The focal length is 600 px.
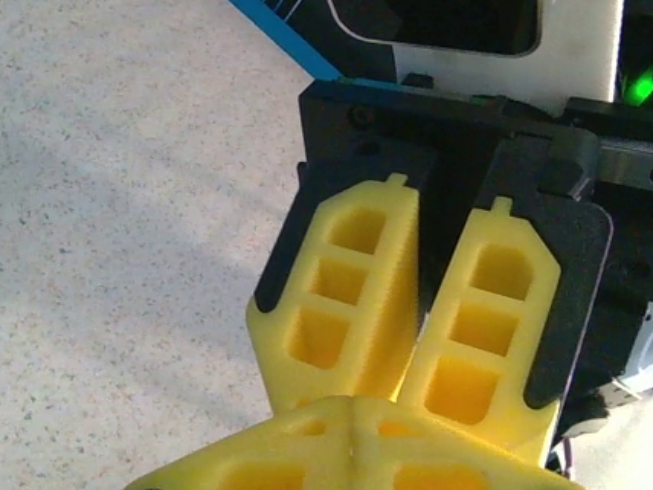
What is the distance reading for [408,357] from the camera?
14.0 cm

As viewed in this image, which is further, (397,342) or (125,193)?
(125,193)

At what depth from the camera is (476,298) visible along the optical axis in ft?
0.35

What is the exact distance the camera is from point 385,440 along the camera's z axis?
0.07 metres

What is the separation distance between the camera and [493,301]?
0.349 ft

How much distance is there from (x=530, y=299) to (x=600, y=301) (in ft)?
0.17

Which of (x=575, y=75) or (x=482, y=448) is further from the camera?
(x=575, y=75)

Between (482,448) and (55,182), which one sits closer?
(482,448)

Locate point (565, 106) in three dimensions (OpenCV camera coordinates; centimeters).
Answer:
(5.6, -3.3, 13.7)

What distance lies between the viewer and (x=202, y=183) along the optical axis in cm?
50.4

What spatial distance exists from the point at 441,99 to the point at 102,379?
308mm

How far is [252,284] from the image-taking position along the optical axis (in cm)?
47.7

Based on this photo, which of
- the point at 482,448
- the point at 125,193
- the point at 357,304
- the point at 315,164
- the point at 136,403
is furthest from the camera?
the point at 125,193

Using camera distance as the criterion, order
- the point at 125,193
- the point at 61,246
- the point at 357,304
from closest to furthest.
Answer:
the point at 357,304 < the point at 61,246 < the point at 125,193

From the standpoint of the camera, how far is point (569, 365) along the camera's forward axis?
3.89 inches

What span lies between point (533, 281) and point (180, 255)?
377 millimetres

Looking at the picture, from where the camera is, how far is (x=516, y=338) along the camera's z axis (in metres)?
0.10

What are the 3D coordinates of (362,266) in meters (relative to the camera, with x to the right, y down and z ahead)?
(0.007, 0.004, 0.118)

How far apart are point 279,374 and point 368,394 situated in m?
0.02

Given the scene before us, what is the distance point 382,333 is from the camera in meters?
0.12

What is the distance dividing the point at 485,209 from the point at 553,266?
0.67 inches

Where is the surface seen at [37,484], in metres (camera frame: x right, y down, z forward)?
(-0.152, 0.126, 0.323)

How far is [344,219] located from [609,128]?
6.3 centimetres
